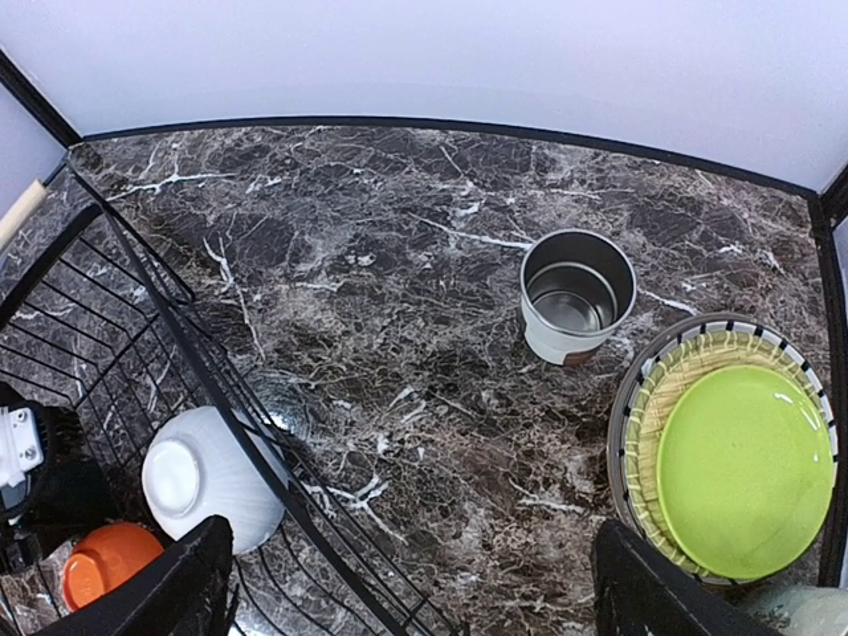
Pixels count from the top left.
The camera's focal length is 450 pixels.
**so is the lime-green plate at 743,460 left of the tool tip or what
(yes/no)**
No.

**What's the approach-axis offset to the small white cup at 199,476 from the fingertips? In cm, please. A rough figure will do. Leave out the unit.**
13

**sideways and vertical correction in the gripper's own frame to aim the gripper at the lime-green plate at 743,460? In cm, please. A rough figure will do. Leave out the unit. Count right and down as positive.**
[23, 11]

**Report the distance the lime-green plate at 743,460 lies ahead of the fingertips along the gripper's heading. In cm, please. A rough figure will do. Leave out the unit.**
12

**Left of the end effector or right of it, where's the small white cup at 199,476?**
left

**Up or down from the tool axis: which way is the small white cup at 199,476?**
down

